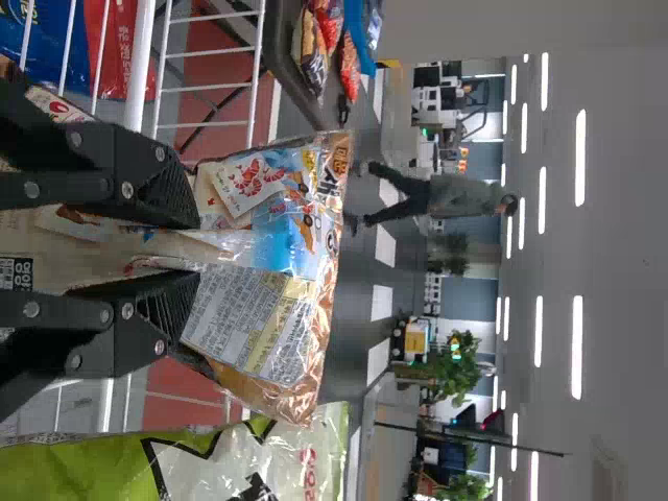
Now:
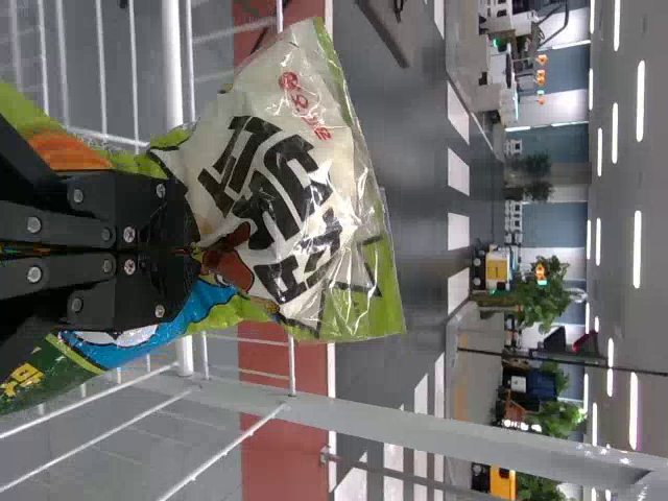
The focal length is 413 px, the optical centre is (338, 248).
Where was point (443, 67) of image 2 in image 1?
[378, 149]
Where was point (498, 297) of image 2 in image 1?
[415, 369]
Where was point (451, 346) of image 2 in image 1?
[368, 419]
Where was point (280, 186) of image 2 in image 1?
out of view
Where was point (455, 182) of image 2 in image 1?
[382, 255]
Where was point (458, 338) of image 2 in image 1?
[375, 411]
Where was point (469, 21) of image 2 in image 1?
[403, 110]
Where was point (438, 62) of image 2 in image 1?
[374, 145]
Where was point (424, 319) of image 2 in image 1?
[344, 391]
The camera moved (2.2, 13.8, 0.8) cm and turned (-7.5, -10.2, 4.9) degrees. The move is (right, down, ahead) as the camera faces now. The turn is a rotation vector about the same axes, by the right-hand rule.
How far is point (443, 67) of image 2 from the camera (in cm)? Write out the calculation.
Match in image 1: (378, 149)
Lens distortion: small
Corrected for the turn = (378, 149) rotated by (7.5, 10.2, -4.9) degrees = (446, 79)
Shift in y = 79 - 67 = 12 px
Pixels from centre = 79 - 248 = -169 px
Depth = (focal length × move down - pixels from centre × move ahead) / shift = (413 × 13.8 - (-169) × 0.8) / 12 = (5699.4 - (-135.2)) / 12 = 5834.6 / 12 = 486.2 cm
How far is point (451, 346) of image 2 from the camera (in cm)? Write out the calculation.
Match in image 1: (368, 419)
Lens distortion: small
Corrected for the turn = (368, 419) rotated by (7.5, 10.2, -4.9) degrees = (453, 357)
Shift in y = 357 - 346 = 11 px
Pixels from centre = 357 - 248 = 109 px
Depth = (focal length × move down - pixels from centre × move ahead) / shift = (413 × 13.8 - 109 × 0.8) / 11 = (5699.4 - 87.2) / 11 = 5612.2 / 11 = 510.2 cm
